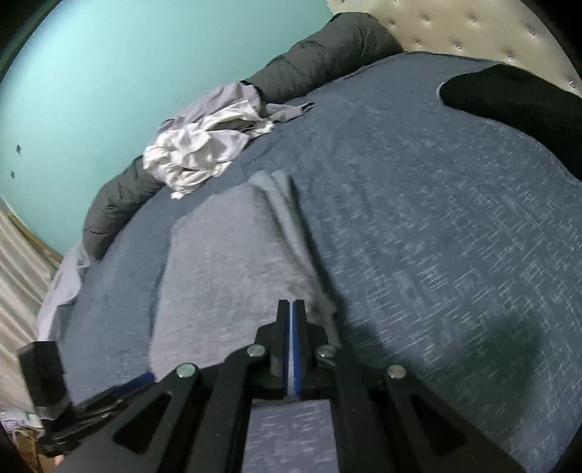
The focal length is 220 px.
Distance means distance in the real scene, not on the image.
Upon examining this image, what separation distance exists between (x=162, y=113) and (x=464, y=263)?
1.336 metres

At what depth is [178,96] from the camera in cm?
85.3

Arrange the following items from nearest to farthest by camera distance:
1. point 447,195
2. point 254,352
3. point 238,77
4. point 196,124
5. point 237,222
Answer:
point 254,352 < point 447,195 < point 237,222 < point 196,124 < point 238,77

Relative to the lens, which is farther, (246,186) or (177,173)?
(177,173)

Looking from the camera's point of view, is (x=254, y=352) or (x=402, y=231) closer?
(x=254, y=352)

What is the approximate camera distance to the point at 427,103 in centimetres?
27.5

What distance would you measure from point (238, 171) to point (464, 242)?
1.567 feet

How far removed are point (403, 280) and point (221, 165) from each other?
0.566 m

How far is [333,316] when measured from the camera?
17.4cm

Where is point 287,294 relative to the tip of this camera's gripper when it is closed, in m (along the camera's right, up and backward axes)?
(-0.002, -0.002, -0.061)

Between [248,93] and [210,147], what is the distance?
0.243 meters

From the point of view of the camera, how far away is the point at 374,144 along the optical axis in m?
0.288

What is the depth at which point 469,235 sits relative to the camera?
5.59 inches

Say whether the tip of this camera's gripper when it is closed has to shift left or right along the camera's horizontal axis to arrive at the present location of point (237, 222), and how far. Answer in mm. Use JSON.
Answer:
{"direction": "left", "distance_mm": 68}

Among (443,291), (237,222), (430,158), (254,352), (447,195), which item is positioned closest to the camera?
(254,352)

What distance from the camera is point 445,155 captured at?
0.657 feet

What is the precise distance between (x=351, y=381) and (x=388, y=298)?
112 millimetres

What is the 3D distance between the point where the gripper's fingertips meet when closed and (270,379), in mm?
61

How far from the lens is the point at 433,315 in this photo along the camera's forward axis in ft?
0.425

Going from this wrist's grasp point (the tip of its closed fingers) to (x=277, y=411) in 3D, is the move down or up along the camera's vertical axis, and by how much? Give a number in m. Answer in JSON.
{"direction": "down", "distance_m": 0.092}

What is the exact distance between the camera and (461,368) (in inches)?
3.82

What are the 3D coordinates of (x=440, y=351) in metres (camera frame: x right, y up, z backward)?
(0.100, -0.067, -0.112)

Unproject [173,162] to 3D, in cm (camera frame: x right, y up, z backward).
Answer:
(-34.3, 26.1, -57.0)

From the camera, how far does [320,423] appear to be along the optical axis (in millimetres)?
124

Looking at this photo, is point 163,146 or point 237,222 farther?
point 163,146

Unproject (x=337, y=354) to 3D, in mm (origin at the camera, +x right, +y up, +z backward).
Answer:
(18, -39, -76)

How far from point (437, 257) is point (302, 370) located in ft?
0.472
